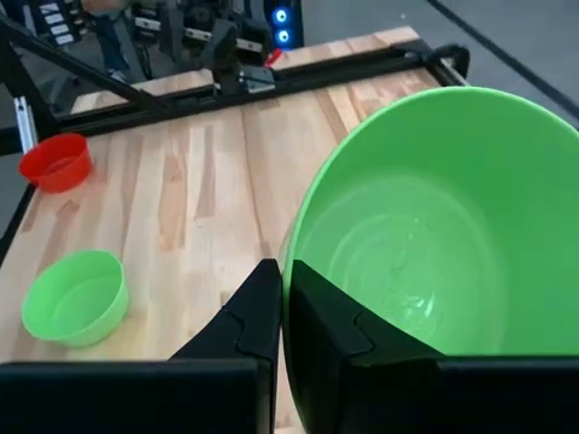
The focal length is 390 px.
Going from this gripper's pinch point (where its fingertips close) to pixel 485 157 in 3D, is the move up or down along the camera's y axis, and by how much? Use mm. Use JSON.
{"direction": "up", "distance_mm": 40}

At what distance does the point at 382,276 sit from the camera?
0.504 ft

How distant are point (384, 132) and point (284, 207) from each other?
1.357ft

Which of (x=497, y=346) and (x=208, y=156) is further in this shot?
(x=208, y=156)

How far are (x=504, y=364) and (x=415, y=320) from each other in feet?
0.406

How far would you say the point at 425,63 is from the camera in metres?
0.742

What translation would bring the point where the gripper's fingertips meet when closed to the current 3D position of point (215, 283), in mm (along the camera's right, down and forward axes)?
(-89, 62, 357)

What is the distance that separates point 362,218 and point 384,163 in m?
0.022

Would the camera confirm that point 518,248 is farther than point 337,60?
No

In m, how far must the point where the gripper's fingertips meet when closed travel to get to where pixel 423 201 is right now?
0.075

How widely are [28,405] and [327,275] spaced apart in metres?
0.119

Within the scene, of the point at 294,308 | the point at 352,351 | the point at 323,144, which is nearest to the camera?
the point at 352,351

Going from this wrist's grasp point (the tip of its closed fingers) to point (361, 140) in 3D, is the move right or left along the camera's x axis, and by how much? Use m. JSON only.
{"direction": "right", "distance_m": 0.022}

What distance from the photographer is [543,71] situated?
2149mm

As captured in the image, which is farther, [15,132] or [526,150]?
[15,132]

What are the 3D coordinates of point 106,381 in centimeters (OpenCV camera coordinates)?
(-1.6, 1.4, 3.2)

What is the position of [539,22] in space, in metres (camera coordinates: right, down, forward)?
(1.504, -1.179, 2.514)

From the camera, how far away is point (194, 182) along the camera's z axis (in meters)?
0.602

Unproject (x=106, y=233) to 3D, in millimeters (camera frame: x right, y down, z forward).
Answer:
(-264, 23, 545)

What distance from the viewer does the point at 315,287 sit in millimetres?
87

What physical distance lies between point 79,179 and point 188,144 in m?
0.193

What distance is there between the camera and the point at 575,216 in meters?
0.148

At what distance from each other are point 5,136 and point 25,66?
0.171m

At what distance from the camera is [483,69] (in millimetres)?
2226

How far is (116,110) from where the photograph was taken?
75.5 centimetres

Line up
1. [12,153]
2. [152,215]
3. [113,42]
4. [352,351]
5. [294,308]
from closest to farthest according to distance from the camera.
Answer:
[352,351] → [294,308] → [152,215] → [12,153] → [113,42]

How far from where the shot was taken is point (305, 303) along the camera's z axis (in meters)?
0.083
